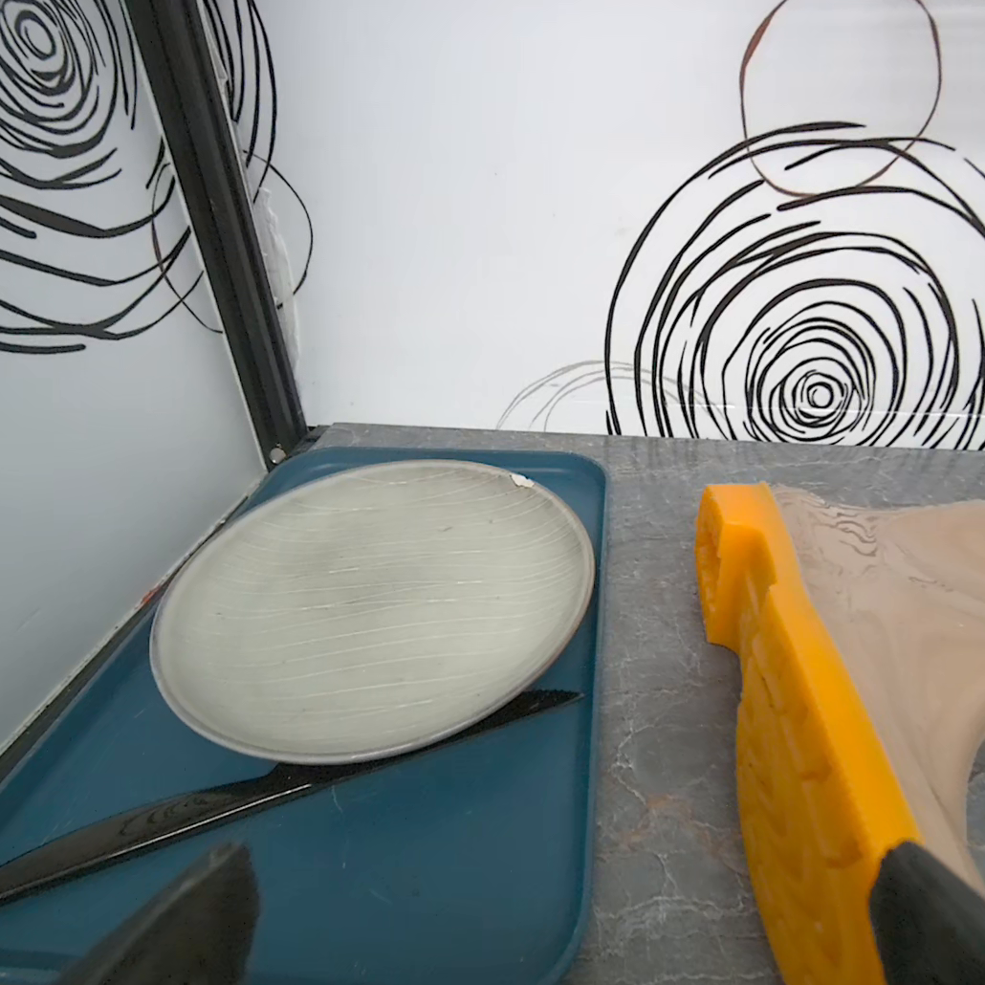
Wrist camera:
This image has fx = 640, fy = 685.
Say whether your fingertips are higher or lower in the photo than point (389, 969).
Higher
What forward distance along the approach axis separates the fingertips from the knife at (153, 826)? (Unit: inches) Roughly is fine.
Roughly 4 inches
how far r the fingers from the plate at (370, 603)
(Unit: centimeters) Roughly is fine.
Roughly 23 centimeters
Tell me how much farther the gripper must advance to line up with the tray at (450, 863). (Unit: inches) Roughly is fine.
Roughly 3 inches
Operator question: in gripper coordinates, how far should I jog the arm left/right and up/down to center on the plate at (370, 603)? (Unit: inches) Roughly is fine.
Left by 4 inches, down by 4 inches
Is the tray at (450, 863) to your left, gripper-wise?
Yes
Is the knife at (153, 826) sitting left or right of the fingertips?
Left
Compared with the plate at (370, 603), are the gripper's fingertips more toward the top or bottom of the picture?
Bottom
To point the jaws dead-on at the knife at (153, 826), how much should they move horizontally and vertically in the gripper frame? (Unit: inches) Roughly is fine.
Left by 6 inches, down by 5 inches
